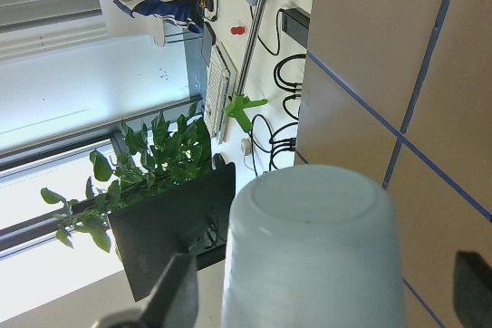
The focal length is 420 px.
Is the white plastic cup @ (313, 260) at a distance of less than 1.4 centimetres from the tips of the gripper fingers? no
